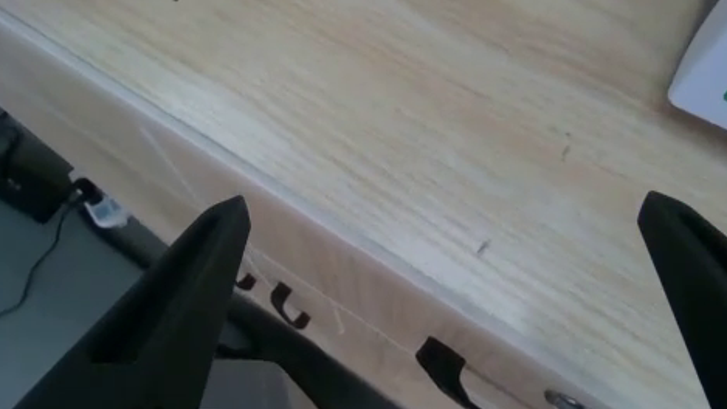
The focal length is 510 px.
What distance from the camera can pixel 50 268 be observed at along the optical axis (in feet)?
3.475

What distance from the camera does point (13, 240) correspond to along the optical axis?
1.083m

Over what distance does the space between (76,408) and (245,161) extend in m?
0.129

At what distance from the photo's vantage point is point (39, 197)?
1095mm

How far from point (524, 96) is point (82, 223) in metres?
1.105

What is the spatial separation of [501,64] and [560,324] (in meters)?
0.112

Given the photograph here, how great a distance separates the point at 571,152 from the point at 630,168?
25 millimetres

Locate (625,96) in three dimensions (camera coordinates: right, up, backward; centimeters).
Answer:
(11.3, 4.7, -20.9)

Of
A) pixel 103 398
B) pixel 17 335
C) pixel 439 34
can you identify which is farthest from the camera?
pixel 17 335

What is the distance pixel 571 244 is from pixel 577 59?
0.088 meters

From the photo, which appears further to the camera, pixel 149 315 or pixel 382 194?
pixel 382 194

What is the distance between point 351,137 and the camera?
0.644ft

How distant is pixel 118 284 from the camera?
1.051m

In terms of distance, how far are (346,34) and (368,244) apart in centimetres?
9.3

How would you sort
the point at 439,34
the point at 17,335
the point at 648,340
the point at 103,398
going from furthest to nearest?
the point at 17,335, the point at 439,34, the point at 648,340, the point at 103,398

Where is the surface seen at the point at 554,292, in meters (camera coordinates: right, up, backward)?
(0.069, -0.032, -0.175)

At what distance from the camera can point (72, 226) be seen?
3.594ft

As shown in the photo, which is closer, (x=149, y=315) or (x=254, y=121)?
(x=149, y=315)

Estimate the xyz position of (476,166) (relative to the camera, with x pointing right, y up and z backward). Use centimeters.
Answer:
(4.4, 1.5, -19.3)

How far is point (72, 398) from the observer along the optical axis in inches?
2.78

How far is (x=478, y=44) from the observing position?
21.8cm

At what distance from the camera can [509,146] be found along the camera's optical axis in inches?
7.76

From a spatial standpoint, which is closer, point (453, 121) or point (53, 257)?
point (453, 121)
